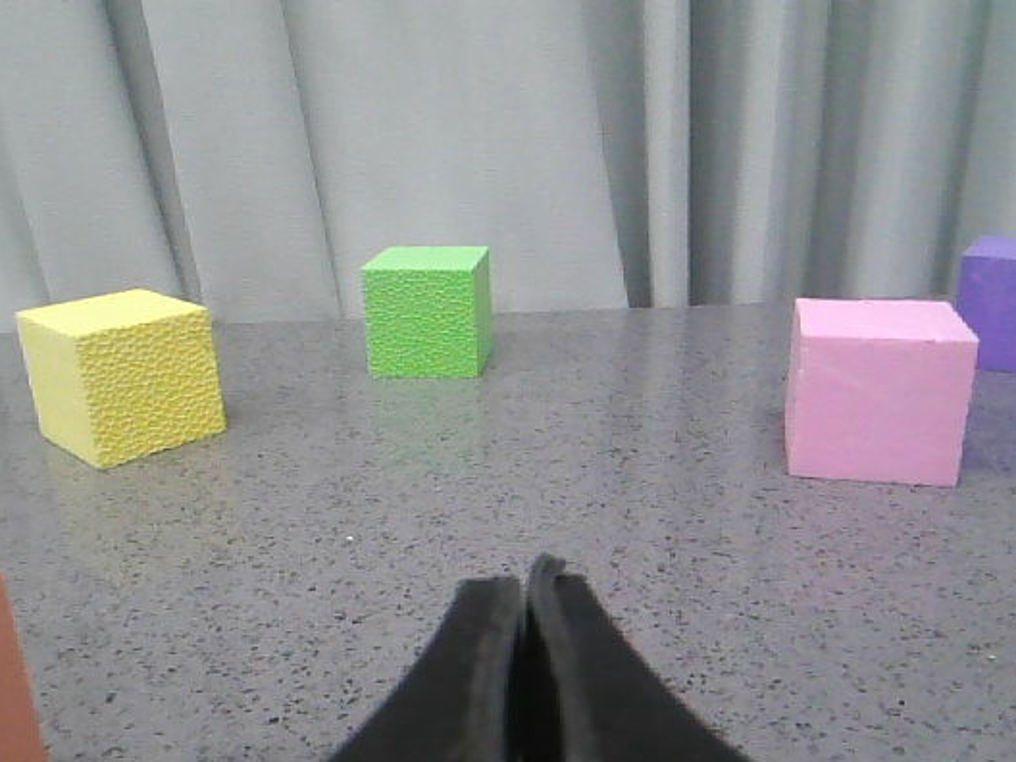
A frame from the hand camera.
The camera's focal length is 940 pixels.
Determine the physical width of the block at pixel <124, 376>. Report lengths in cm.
~8.3cm

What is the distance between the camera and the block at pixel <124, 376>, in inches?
~15.8in

